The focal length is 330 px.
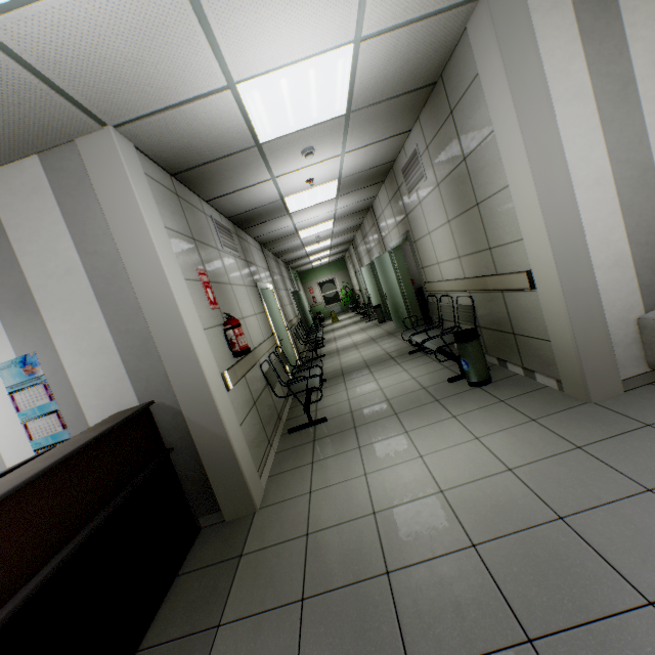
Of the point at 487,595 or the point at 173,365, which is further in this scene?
the point at 173,365

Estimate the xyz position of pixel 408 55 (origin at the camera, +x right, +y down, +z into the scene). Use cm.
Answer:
(71, -236, 284)

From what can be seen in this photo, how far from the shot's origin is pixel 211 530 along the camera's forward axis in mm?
2760

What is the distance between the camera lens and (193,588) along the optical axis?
7.16ft

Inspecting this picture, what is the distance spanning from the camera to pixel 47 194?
256cm

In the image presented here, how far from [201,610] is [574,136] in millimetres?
4228

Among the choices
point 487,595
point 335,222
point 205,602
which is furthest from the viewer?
point 335,222

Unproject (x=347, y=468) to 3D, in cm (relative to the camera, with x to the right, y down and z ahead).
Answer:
(18, 129, 301)

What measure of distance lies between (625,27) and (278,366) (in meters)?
5.00

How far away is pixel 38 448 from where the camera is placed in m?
2.75

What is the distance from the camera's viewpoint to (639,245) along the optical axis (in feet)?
8.66

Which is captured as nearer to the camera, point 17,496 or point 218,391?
point 17,496

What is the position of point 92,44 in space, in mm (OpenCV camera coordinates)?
(-1303, -1569, 1816)

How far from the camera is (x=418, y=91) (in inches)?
137

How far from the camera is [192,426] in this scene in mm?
2732

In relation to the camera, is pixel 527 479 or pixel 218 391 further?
pixel 218 391

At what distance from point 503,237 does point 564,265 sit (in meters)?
0.74

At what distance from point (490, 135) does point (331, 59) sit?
59.5 inches

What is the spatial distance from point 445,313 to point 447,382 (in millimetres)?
1341

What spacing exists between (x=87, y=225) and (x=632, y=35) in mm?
4442

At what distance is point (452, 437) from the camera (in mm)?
2930

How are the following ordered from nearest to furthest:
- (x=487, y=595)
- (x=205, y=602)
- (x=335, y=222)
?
(x=487, y=595) < (x=205, y=602) < (x=335, y=222)

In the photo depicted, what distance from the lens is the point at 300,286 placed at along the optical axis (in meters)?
18.5
